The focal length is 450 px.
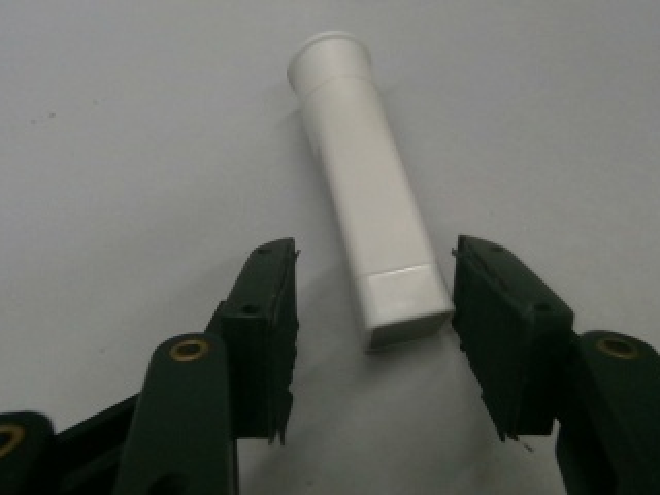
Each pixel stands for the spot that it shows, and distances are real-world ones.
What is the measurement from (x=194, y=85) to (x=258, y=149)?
0.040 m

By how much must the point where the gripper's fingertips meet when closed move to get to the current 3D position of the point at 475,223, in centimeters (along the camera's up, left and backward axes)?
(1.4, -3.2, -1.3)

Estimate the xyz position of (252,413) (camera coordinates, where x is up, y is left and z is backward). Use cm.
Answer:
(-2.7, 1.3, -7.2)

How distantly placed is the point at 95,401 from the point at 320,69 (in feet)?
0.344

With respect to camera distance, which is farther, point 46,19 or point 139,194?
point 46,19

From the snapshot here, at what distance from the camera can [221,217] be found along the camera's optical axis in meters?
0.131

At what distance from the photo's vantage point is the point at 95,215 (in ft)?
0.437

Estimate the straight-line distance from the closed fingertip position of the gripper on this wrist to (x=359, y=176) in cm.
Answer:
2.5

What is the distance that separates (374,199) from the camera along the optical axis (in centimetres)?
10.8

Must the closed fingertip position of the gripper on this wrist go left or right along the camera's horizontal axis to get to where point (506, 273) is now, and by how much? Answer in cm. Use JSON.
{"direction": "right", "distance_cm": 2.2}

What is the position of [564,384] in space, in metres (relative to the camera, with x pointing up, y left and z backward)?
(-0.022, -0.037, -0.070)

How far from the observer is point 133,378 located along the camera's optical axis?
10.9 cm

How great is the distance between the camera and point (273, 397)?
73mm

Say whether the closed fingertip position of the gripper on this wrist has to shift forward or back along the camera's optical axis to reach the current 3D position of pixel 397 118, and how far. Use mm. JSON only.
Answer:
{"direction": "forward", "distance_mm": 35}

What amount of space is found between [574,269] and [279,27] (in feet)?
0.449

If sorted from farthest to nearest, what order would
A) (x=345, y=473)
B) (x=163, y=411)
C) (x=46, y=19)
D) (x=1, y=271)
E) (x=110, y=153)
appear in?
(x=46, y=19) → (x=110, y=153) → (x=1, y=271) → (x=345, y=473) → (x=163, y=411)

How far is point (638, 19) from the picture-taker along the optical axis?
0.169 m

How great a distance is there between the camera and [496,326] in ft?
0.256

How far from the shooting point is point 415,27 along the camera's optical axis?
0.562 feet

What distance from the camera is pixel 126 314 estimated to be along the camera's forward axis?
11.7 centimetres

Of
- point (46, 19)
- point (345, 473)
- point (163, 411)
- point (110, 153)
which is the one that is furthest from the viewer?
point (46, 19)

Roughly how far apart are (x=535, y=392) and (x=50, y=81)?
0.185 m

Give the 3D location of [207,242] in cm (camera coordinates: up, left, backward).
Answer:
(0.1, 3.5, -12.7)

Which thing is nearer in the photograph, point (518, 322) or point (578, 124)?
point (518, 322)

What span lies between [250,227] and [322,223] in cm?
2.1

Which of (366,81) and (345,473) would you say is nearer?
(345,473)

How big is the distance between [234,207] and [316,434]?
68 millimetres
